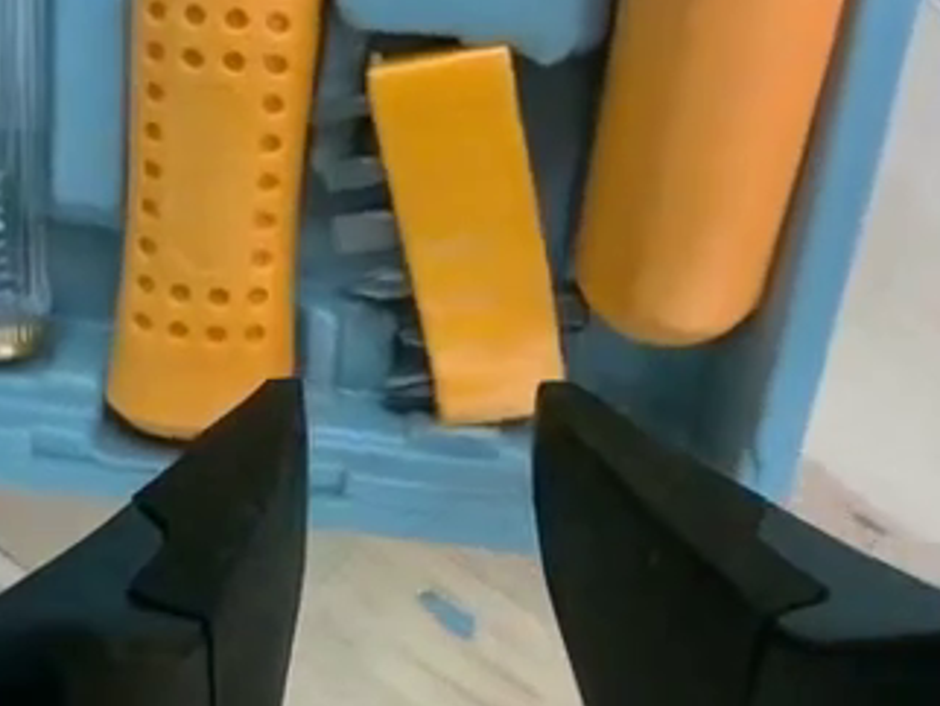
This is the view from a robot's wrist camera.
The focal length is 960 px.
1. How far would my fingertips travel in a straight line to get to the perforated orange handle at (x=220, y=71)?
approx. 0.050 m
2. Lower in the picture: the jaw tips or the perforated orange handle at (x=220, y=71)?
the jaw tips
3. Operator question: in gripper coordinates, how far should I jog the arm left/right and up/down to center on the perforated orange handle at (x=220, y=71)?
left: 0.027 m; up: 0.039 m
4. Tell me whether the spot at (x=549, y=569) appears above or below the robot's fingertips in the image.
below
